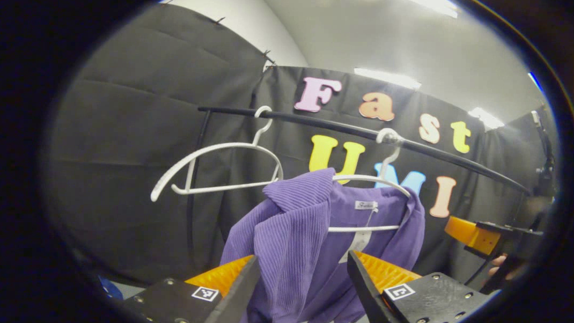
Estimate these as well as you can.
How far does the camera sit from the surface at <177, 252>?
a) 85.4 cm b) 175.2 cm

a

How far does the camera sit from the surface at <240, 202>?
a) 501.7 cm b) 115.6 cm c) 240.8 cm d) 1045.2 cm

b

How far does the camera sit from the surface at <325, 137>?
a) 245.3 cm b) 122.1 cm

b

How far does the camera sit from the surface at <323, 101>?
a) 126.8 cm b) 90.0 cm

a

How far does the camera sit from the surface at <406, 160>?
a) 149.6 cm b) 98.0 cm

b

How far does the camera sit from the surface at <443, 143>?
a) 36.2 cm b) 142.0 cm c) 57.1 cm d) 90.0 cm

d

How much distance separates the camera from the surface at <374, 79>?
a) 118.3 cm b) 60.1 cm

a

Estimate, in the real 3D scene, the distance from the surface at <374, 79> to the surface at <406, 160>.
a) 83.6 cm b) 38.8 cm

a

